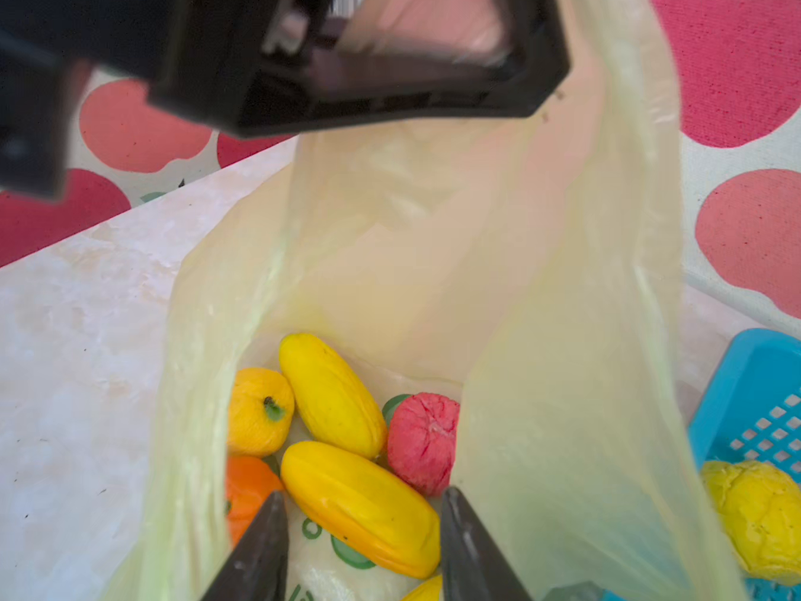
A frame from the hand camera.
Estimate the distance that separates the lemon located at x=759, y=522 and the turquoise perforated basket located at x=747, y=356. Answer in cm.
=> 9.8 centimeters
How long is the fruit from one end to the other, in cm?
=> 11.7 centimeters
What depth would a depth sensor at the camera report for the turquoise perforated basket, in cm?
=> 27.6 centimeters
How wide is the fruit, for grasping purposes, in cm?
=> 5.4 centimeters
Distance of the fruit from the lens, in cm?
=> 31.3 centimeters
